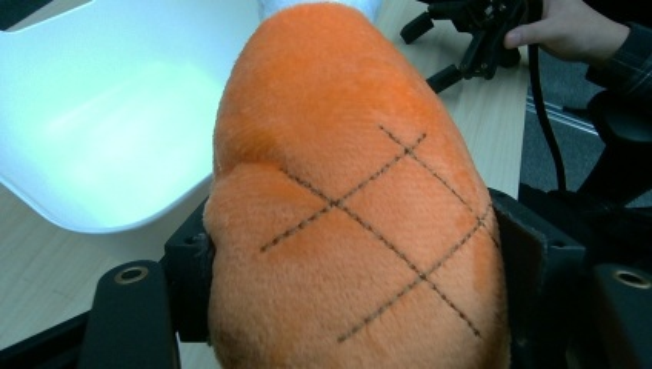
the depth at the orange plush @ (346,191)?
0.06m
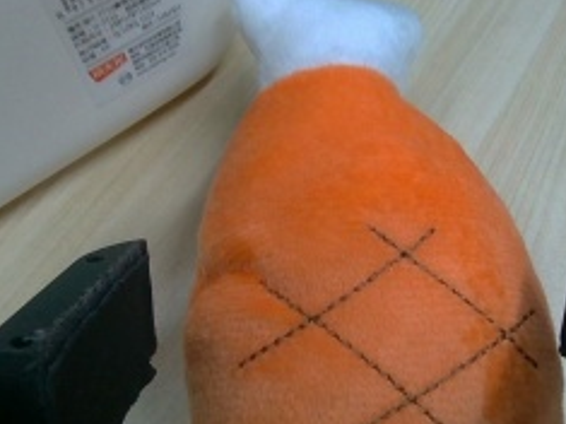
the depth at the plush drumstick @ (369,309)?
0.09m
